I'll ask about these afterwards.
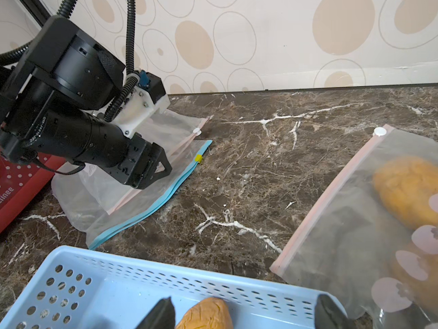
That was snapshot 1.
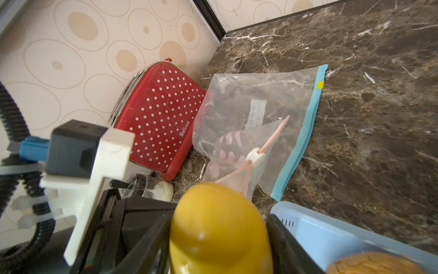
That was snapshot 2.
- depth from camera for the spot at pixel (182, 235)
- That's 0.072 meters.
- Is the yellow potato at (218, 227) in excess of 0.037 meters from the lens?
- Yes.
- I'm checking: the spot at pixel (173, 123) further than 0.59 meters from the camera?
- No.
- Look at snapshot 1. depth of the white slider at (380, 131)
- Estimated at 0.299 meters.
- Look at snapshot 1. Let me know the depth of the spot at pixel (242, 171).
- About 0.390 meters from the camera.
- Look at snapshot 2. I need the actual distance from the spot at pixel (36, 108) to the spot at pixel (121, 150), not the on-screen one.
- They're about 0.467 meters apart.
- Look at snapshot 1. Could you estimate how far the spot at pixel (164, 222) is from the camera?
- That's 0.378 meters.
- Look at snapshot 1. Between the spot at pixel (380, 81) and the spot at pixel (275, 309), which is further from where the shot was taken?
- That's the spot at pixel (380, 81).
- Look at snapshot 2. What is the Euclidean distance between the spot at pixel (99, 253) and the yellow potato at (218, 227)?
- About 0.105 meters, straight-line.
